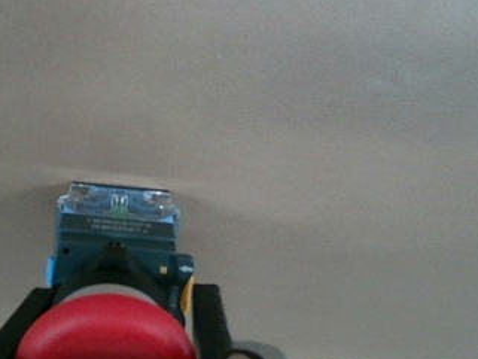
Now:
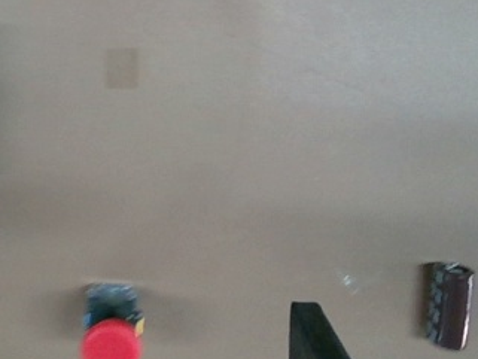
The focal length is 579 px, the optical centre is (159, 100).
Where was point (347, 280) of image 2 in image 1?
out of view
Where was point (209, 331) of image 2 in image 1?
[335, 291]
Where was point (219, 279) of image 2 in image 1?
[370, 178]
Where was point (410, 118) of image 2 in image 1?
out of view
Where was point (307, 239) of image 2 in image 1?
out of view
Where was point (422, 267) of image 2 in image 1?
out of view
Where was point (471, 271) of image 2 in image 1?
out of view
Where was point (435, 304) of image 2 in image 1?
out of view
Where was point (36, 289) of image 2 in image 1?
out of view
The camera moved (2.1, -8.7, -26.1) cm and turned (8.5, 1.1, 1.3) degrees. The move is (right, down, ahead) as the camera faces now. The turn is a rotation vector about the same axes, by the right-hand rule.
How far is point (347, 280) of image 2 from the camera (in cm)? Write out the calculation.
Same point in image 1: out of view, so can't triangulate
Depth ≈ 45.9 cm
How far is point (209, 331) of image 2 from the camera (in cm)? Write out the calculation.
Same point in image 1: (335, 291)
Lens distortion: small
Without the rotation = (335, 291) rotated by (-8.5, -1.1, -1.3) degrees = (339, 386)
Parallax in x = 339 − 209 = 130 px
Pixels from centre = 339 − 159 = 180 px
Depth = (focal length × move right − pixels from centre × move ahead) ÷ parallax = (579 × 2.1 − 180 × (-26.1)) ÷ 130 = (1215.9 − (-4698)) ÷ 130 = 5913.9 ÷ 130 = 45.5 cm
